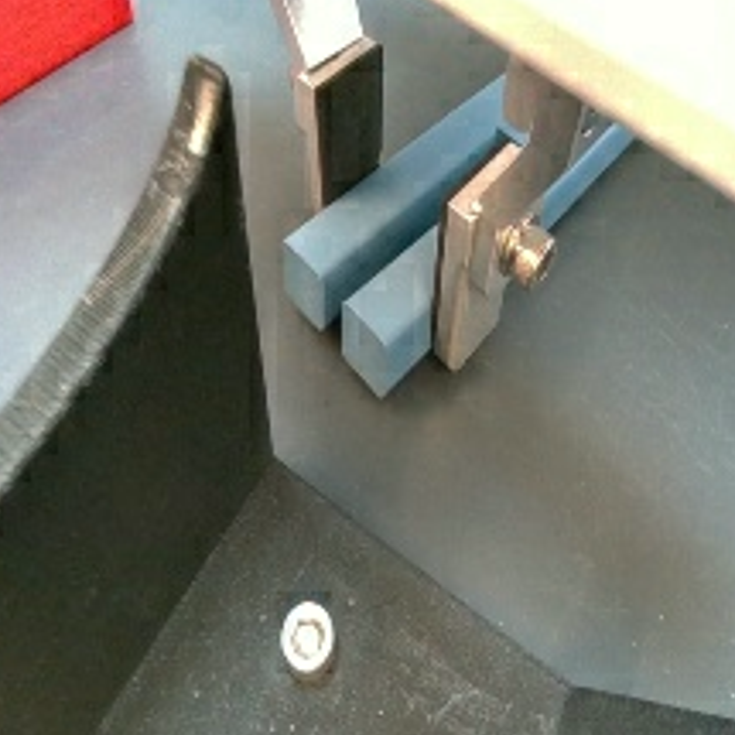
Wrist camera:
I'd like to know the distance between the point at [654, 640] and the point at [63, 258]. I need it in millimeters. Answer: roughly 171 millimeters
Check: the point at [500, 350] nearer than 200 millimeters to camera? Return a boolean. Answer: true
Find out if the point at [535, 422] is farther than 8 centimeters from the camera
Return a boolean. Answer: true
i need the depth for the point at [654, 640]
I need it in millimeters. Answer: Close to 112 millimeters.
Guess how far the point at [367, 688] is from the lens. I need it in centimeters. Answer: Estimated at 9.8 centimeters.
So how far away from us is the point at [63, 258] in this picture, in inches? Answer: The depth is 6.2 inches.
